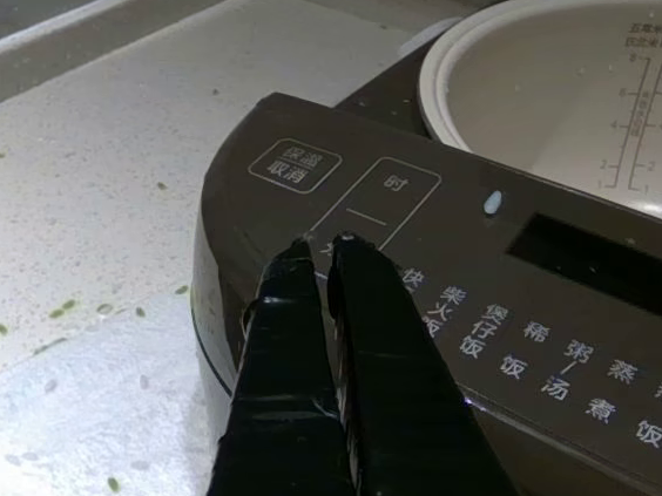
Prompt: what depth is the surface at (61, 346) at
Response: About 40.8 centimetres.

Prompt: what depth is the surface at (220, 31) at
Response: About 74.1 centimetres.

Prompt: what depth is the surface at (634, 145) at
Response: About 42.1 centimetres.

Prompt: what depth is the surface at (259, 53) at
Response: About 70.6 centimetres.

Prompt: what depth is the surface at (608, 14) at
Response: About 38.1 centimetres.

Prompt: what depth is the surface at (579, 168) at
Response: About 42.3 centimetres.

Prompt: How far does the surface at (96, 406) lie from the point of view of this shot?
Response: Around 37.5 centimetres.

